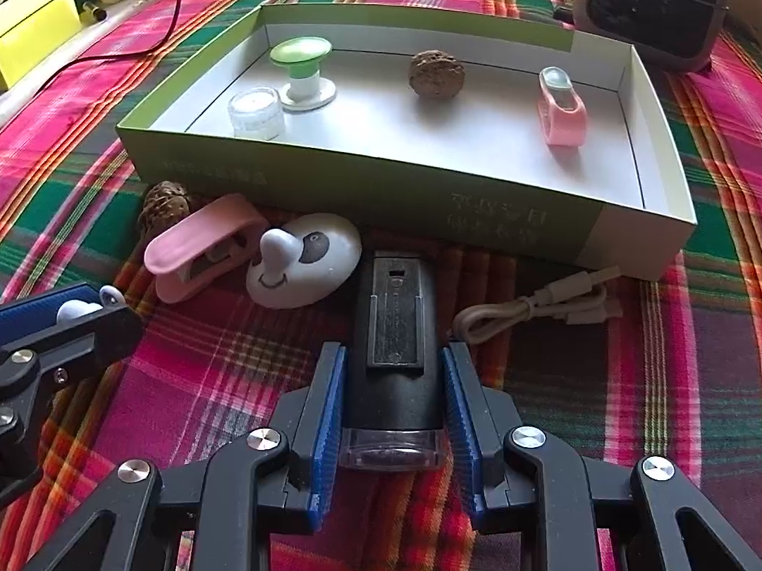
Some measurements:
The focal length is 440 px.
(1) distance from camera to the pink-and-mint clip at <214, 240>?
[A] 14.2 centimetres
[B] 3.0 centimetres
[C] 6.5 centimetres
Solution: [A]
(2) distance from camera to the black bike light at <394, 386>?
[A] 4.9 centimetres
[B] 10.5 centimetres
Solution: [B]
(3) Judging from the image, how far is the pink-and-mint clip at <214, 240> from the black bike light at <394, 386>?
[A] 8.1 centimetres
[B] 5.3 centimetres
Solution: [A]
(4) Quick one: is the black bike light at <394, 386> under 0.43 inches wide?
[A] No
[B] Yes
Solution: [A]
